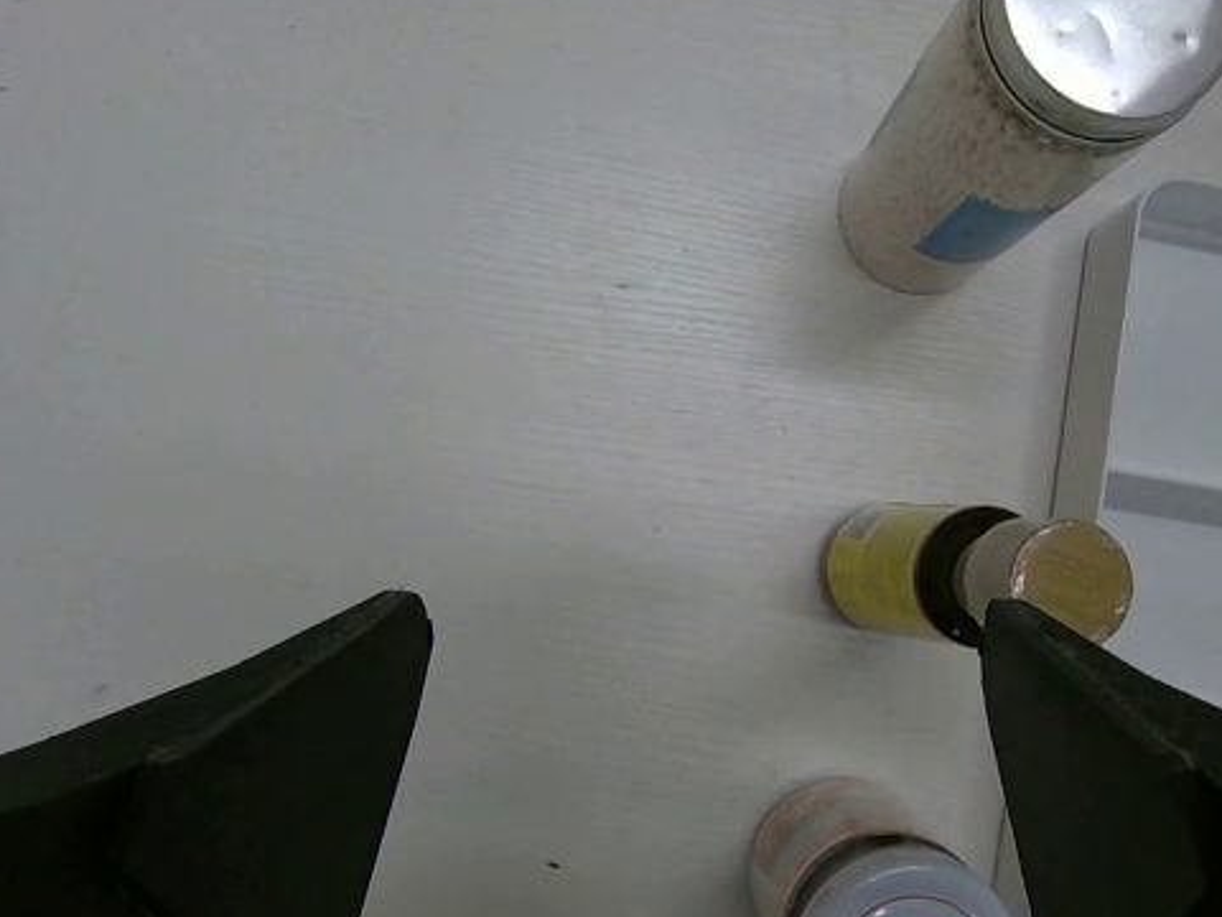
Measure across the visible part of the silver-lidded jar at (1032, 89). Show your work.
Real size: about 5.2 cm
Endpoints: (954, 11), (1111, 167)
Size in the image = sqrt((1111 - 954)^2 + (167 - 11)^2) = 221 px
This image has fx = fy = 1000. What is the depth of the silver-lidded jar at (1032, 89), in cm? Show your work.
Distance = focal length * real size / size in the image = 1000 * 5.2 / 221 = 23.5 cm
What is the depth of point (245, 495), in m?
0.329
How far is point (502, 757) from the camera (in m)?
0.337
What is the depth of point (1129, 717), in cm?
9.5
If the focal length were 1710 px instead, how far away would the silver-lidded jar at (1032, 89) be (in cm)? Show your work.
Distance = focal length * real size / size in the image = 1710 * 5.2 / 221 = 40.2 cm
